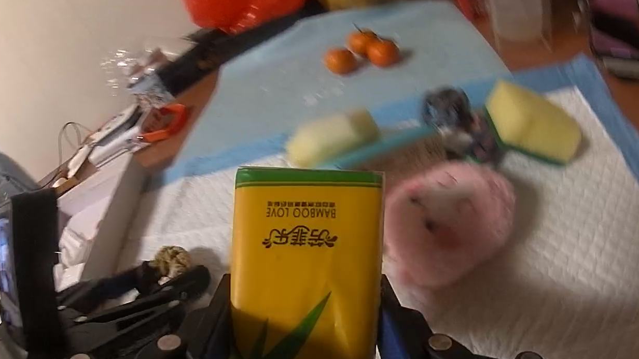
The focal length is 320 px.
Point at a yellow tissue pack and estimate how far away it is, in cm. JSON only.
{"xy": [307, 262], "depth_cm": 9.8}
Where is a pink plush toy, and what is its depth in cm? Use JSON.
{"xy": [450, 226], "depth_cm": 13.9}
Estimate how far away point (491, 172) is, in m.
0.146
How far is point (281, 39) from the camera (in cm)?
46.2
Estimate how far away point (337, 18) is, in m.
0.427
